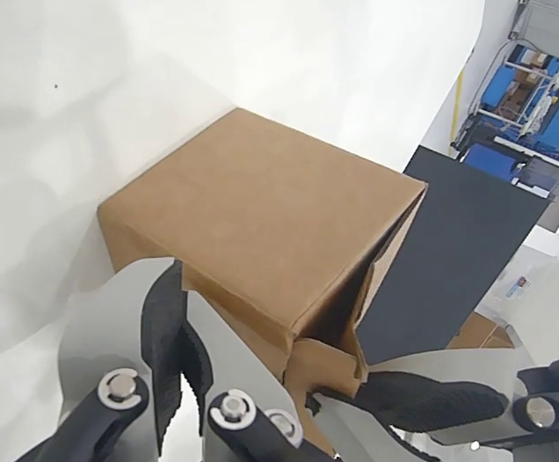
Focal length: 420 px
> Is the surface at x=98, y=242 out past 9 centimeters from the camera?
Yep
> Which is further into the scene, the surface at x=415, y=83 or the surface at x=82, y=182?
It's the surface at x=415, y=83.
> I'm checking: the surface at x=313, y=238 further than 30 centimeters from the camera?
Nope
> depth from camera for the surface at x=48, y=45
Roughly 10.3 centimeters from the viewpoint.
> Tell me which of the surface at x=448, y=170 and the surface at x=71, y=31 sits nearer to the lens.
The surface at x=71, y=31 is closer to the camera.
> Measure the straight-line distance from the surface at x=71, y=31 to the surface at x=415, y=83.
They're about 37.7 centimeters apart.
